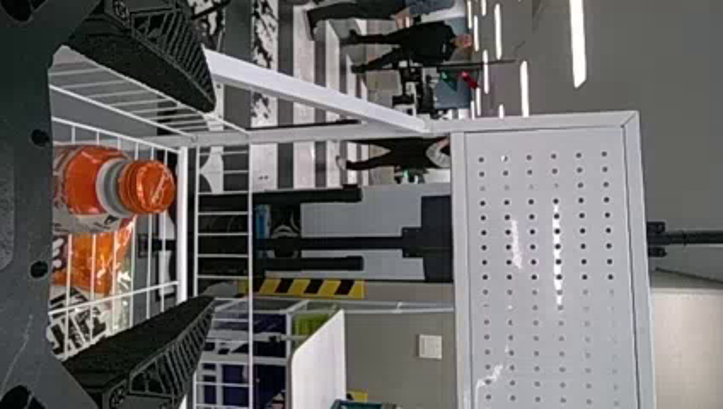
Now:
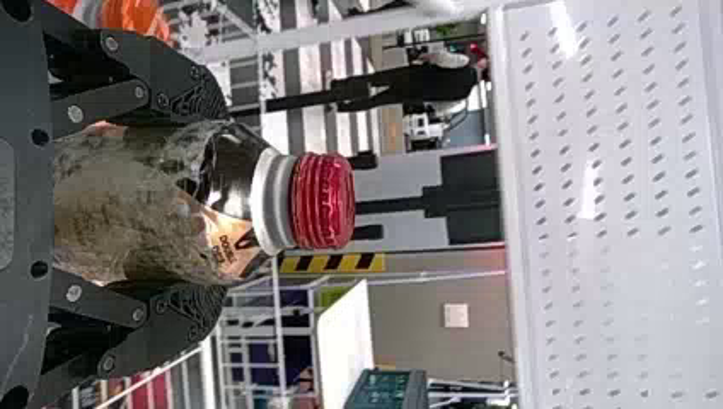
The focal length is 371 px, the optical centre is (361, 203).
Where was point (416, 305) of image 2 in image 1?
[392, 335]
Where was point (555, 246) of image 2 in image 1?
[496, 343]
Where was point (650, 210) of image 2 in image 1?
[576, 319]
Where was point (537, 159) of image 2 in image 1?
[485, 266]
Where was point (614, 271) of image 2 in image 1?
[544, 369]
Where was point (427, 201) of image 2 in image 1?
[405, 242]
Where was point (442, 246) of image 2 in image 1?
[420, 277]
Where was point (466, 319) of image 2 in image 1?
[440, 351]
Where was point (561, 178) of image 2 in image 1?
[504, 284]
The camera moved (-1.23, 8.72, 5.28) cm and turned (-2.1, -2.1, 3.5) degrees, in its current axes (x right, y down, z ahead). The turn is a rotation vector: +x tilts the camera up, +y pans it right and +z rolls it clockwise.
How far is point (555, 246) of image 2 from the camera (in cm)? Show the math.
Match in image 1: (496, 343)
Lens distortion: small
Corrected for the turn = (496, 343) rotated by (2.1, 2.1, -3.5) degrees = (518, 321)
Shift in y = 321 - 246 = 75 px
Pixels from centre = 321 - 203 = 118 px
Depth = (focal length * move down - pixels from centre * move ahead) / shift = (371 * 8.72 - 118 * 5.28) / 75 = (3235.12 - 623.04) / 75 = 2612.08 / 75 = 34.8 cm
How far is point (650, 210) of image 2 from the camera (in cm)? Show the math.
Match in image 1: (576, 319)
Lens distortion: small
Corrected for the turn = (576, 319) rotated by (2.1, 2.1, -3.5) degrees = (599, 293)
Shift in y = 293 - 210 = 83 px
Pixels from centre = 293 - 203 = 90 px
Depth = (focal length * move down - pixels from centre * move ahead) / shift = (371 * 8.72 - 90 * 5.28) / 83 = (3235.12 - 475.2) / 83 = 2759.92 / 83 = 33.3 cm
